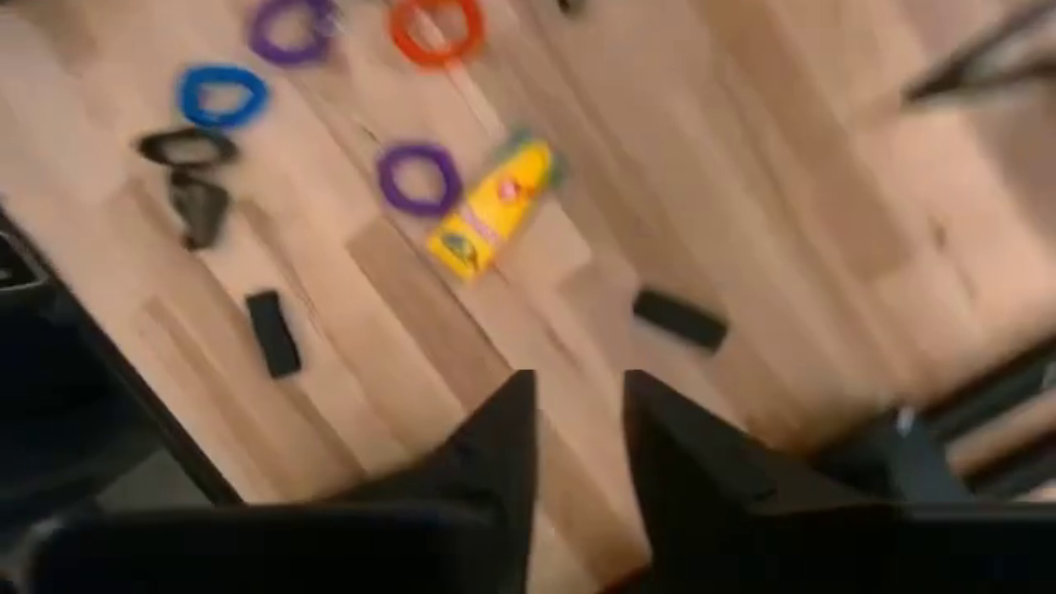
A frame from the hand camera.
The maximum extent of the yellow packet is roughly 99 millimetres.
Measured across, the yellow packet comes to 39 millimetres.
The yellow packet appears at a camera distance of 327 millimetres.
